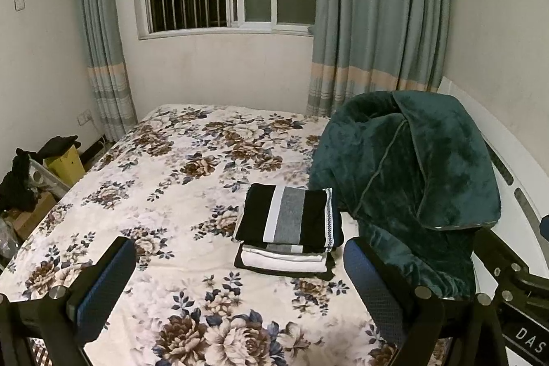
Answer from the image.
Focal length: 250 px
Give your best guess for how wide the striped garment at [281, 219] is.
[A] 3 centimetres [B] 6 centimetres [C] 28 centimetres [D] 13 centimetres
C
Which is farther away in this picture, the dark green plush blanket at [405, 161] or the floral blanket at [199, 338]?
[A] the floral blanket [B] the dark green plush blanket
B
